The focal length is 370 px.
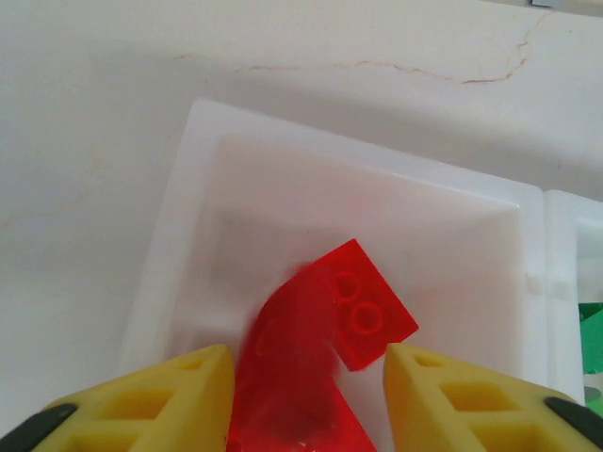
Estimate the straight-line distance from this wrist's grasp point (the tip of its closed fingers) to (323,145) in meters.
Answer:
0.068

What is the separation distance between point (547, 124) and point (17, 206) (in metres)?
0.306

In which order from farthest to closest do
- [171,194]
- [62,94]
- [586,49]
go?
[586,49] > [62,94] > [171,194]

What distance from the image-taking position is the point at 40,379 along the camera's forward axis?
148 mm

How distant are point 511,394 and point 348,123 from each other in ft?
0.548

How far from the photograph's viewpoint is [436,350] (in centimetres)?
16.0

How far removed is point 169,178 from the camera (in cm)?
17.8

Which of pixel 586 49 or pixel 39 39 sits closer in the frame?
pixel 39 39

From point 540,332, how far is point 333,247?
94 millimetres

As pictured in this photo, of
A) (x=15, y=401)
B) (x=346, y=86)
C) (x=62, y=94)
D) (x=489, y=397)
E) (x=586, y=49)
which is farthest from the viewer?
(x=586, y=49)

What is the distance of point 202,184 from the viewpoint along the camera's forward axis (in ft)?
0.372

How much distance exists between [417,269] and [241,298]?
0.087 metres

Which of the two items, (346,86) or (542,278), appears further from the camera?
(346,86)

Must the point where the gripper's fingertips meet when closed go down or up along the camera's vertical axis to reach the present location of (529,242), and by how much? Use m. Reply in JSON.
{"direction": "up", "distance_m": 0.029}

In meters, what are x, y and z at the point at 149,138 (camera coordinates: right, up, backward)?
(-0.075, 0.042, -0.180)

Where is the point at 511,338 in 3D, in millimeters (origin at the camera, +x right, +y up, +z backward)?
(69, -37, -122)

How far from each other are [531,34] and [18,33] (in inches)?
12.45

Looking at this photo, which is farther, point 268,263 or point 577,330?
point 268,263

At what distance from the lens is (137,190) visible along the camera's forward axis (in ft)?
0.569

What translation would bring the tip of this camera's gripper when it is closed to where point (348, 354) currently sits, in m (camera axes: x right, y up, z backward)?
(0.017, -0.018, -0.058)

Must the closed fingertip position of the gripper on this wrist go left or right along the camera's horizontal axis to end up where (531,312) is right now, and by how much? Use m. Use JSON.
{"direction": "right", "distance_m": 0.073}

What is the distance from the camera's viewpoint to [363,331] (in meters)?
0.154

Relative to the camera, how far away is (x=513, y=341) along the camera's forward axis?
0.394 ft

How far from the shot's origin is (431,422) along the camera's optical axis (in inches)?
2.45

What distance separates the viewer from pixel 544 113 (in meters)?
0.246

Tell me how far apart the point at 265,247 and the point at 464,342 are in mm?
95

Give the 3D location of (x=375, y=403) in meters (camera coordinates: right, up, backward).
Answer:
(0.035, -0.084, -0.173)
